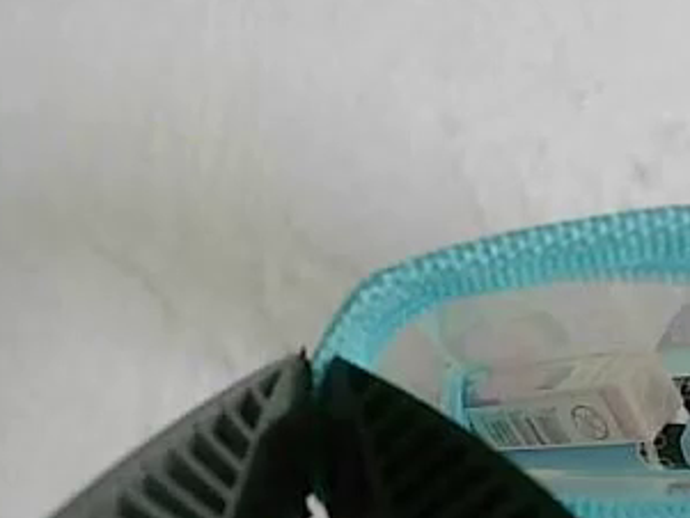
Range to the point at (267,351)?
30.1 centimetres.

the depth at the point at (255,143)?
30.5 centimetres.

Depth reading at the point at (111,438)?
30.5 centimetres.

Based on this photo, what's the distance between the point at (267,351) and the point at (342,230)?
4.1 centimetres.

How far away does the point at (342,230) sit from the point where this was shot?
30.0 centimetres.

